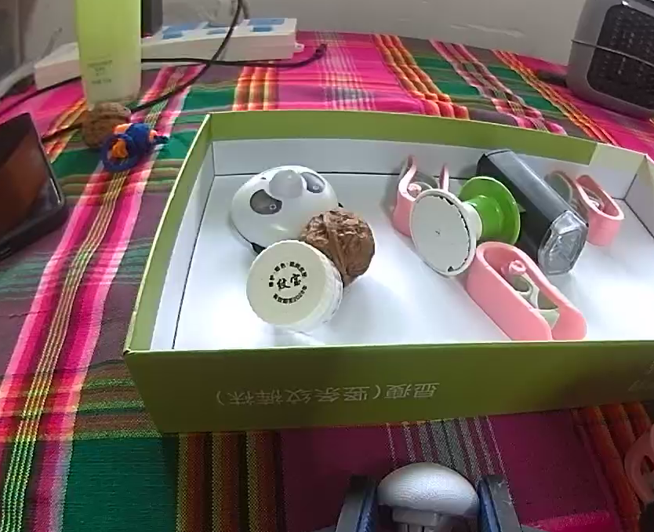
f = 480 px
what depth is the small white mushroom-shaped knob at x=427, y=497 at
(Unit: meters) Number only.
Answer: 0.097
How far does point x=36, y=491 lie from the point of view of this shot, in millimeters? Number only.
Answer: 115
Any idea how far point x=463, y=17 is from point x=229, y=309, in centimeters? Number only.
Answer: 56.8
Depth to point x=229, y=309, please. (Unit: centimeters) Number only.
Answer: 16.8
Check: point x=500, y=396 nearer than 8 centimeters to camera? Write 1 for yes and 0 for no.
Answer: 0
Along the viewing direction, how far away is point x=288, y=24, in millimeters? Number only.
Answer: 419
